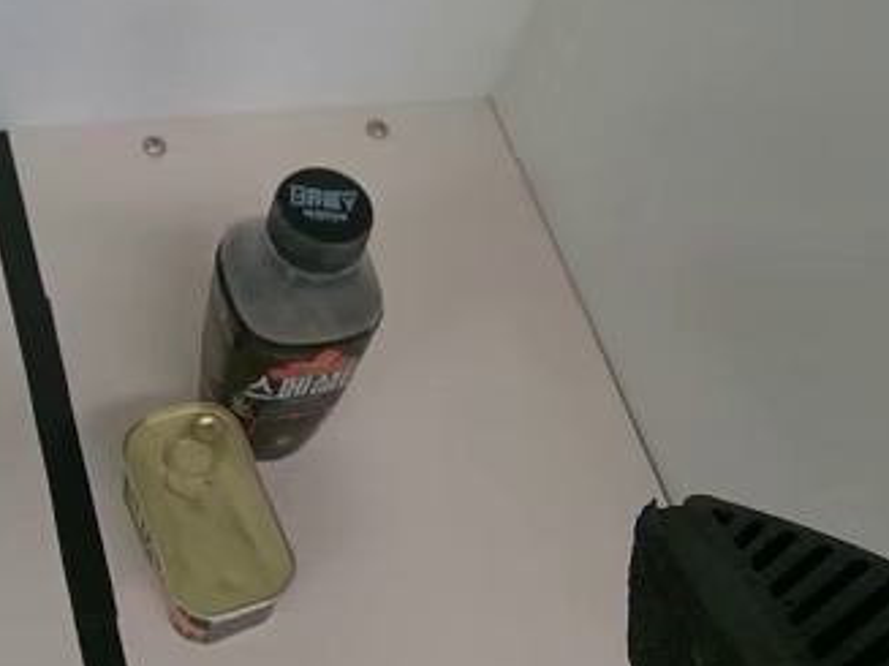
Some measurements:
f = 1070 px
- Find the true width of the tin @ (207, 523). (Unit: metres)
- About 0.059m
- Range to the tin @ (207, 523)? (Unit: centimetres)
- About 47.5cm
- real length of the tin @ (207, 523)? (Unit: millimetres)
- About 107mm
